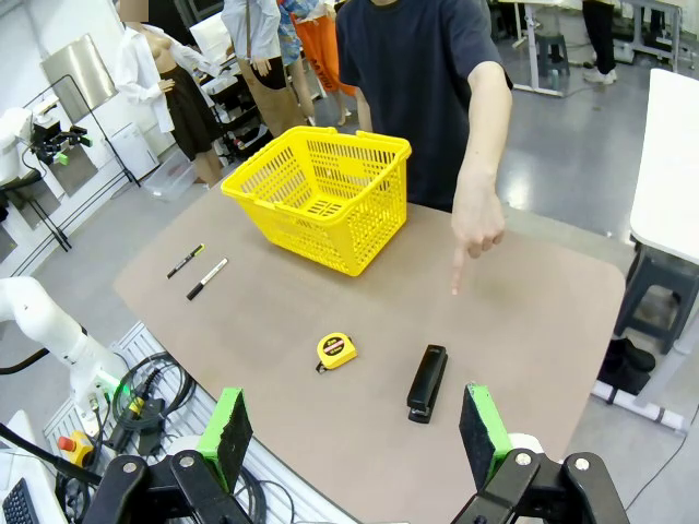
distance from the surface at <350, 260> to the surface at <101, 49> = 4.05 m
depth of the surface at <350, 260> = 0.74 m
the surface at <56, 433> distance to camera = 0.89 m
the surface at <525, 272> depth from viewpoint = 0.68 m
depth of the surface at <201, 377> = 0.73 m
estimated depth of the surface at <101, 49> = 2.99 m
